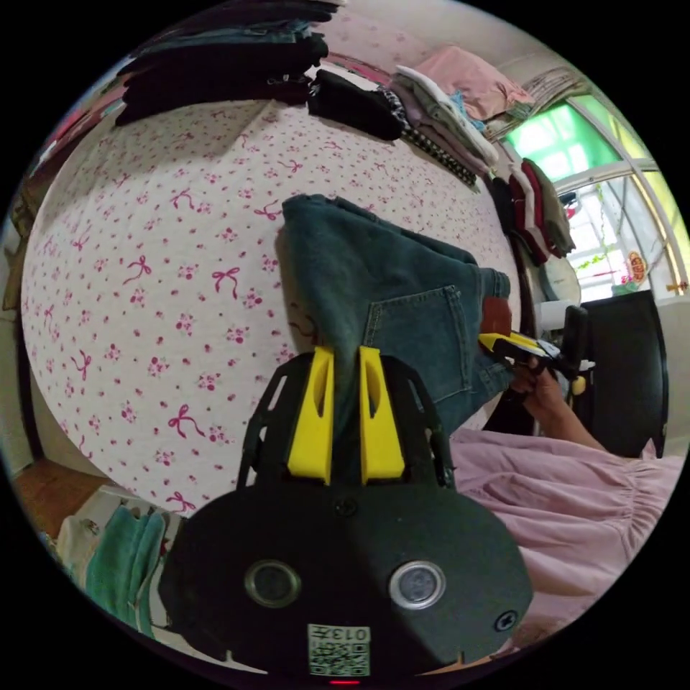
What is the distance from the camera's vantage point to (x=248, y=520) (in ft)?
0.130

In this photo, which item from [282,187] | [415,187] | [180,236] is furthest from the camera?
[415,187]

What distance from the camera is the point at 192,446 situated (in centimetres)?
13.0

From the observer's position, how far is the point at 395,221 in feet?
0.837

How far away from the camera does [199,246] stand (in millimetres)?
142

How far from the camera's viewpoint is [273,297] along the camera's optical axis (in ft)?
0.567

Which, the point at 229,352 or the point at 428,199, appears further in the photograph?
the point at 428,199

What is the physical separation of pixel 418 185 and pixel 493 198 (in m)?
0.588

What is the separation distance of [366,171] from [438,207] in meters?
0.170

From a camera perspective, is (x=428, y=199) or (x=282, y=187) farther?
(x=428, y=199)

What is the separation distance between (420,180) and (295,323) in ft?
1.307

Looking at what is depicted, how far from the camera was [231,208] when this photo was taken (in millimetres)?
156

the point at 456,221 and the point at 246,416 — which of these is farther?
the point at 456,221

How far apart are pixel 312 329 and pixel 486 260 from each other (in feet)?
1.541

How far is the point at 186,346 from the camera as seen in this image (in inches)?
5.34

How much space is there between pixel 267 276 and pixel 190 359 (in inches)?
3.91

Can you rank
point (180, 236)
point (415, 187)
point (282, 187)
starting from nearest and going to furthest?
point (180, 236), point (282, 187), point (415, 187)

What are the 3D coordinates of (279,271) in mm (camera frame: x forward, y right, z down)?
(176, -64, -75)

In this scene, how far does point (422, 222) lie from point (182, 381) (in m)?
0.388

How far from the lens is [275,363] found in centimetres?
16.9

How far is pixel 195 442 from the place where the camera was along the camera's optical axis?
131 millimetres

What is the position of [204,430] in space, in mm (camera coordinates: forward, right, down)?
(136, -119, 67)

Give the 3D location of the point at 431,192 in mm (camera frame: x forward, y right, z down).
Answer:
(319, 173, -325)
